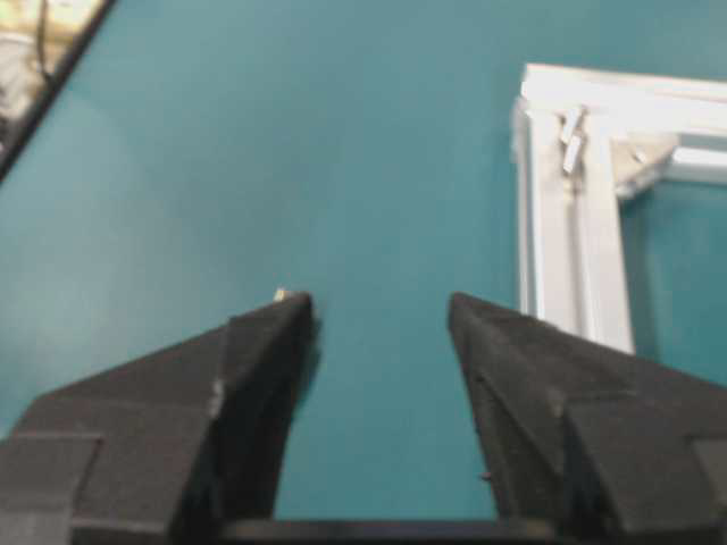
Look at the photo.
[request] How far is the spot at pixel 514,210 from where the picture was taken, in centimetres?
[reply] roughly 26.2 centimetres
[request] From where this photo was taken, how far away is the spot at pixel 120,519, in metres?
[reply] roughly 0.063 metres
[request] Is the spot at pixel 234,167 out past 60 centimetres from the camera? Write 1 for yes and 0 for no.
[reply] 0
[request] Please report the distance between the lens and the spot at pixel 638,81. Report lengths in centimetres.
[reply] roughly 25.4 centimetres
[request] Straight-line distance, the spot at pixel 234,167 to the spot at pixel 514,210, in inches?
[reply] roughly 4.0 inches
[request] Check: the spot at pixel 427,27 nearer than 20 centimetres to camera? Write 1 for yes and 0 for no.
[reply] 0
